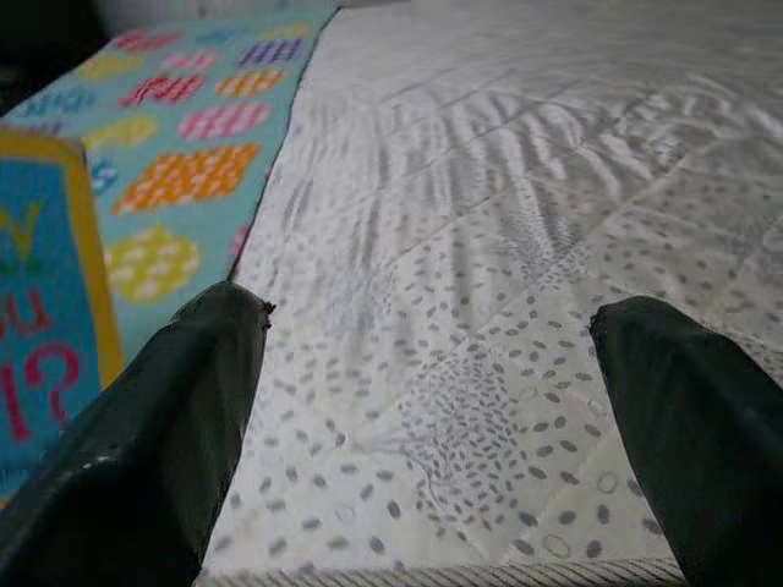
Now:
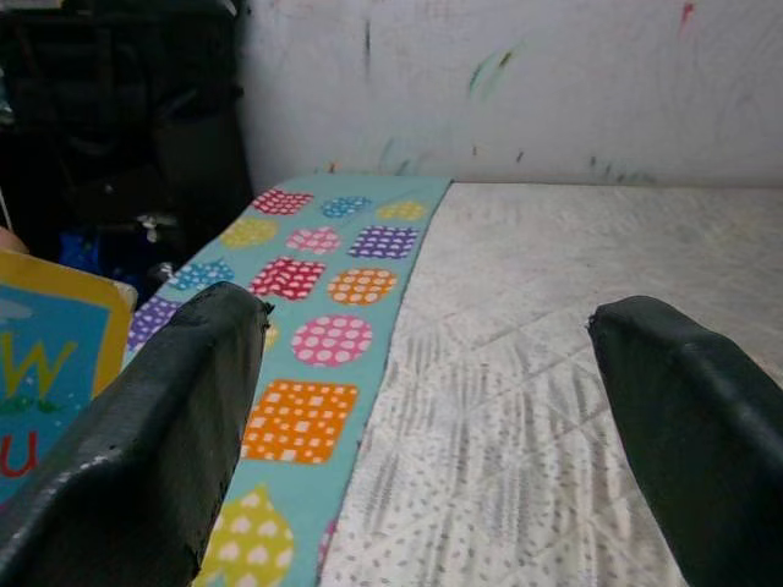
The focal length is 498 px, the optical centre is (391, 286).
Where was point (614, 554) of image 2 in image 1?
[554, 190]
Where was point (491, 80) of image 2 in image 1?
out of view
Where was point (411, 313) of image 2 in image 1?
[310, 90]
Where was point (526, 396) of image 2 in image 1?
[444, 118]
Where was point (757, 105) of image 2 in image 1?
out of view
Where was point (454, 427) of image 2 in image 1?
[371, 148]
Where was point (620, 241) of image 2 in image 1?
[520, 19]
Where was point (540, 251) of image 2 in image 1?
[440, 35]
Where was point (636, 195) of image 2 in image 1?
out of view
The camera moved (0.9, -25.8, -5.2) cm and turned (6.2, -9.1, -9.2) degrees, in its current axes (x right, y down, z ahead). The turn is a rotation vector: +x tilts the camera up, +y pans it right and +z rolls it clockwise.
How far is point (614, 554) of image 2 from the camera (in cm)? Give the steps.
Match in image 1: (554, 190)
Lens distortion: small
With the camera's turn undone = (554, 190) rotated by (-6.2, 9.1, 9.2) degrees = (654, 275)
Disparity in y = 275 - 554 = -279 px
Pixels from centre = 275 - 286 = -11 px
Depth = (focal length × move down - pixels from centre × move ahead) / disparity = (498 × (-25.8) - (-11) × (-5.2)) / (-279) = (-12848.4 - 57.2) / (-279) = -12905.6 / (-279) = 46.3 cm
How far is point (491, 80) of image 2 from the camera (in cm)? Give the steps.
Match in image 1: out of view, so can't triangulate
Depth by eye ≈ 120.8 cm
